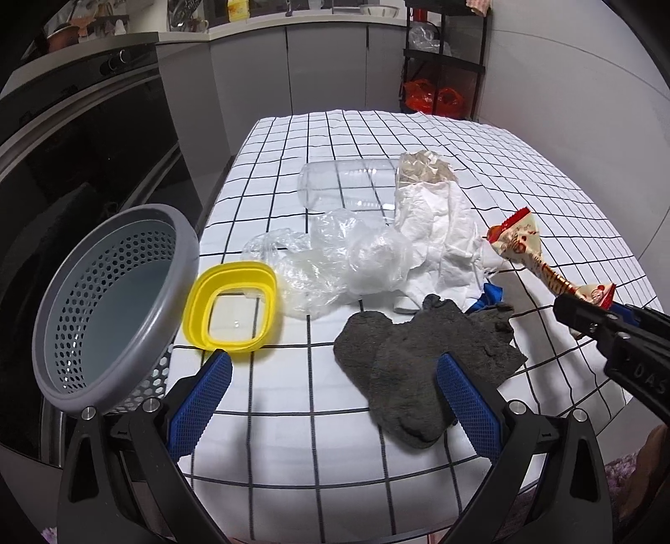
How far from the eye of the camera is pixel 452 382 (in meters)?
0.094

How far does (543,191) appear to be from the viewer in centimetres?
31.5

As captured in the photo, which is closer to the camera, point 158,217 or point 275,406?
point 275,406

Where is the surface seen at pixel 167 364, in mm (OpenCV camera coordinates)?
(-130, 65, 160)

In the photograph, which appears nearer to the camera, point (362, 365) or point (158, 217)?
point (362, 365)

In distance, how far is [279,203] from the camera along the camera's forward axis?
0.271 meters

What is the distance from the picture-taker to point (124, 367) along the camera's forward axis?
130mm

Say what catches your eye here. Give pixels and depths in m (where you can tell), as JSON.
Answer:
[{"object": "dark grey rag", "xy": [423, 368], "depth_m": 0.125}, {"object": "grey perforated bin", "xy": [112, 309]}]

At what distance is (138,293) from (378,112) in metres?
0.613

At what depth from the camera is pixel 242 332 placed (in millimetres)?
174

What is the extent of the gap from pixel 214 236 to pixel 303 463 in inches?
8.64

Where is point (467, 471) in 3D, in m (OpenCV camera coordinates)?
(0.079, 0.115, 0.108)

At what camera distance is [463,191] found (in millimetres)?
287

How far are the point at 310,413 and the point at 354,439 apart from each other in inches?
1.23

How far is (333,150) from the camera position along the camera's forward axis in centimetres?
36.2

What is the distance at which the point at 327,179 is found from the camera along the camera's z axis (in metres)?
0.301

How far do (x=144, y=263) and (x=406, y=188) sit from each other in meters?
0.370

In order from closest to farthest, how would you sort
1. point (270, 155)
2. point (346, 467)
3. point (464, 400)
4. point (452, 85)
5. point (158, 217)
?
point (464, 400), point (346, 467), point (158, 217), point (270, 155), point (452, 85)
